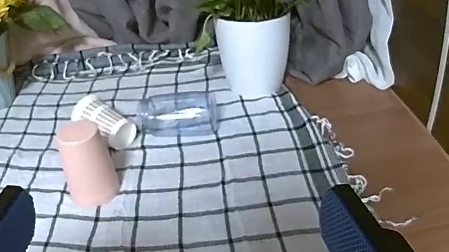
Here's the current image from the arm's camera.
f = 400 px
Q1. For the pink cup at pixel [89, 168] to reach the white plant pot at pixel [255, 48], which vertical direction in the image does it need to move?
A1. up

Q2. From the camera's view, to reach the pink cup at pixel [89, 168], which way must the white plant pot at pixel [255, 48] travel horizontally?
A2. left

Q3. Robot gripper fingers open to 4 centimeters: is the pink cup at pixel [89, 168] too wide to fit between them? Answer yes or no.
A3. yes

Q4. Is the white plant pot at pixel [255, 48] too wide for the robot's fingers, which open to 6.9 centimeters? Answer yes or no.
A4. yes

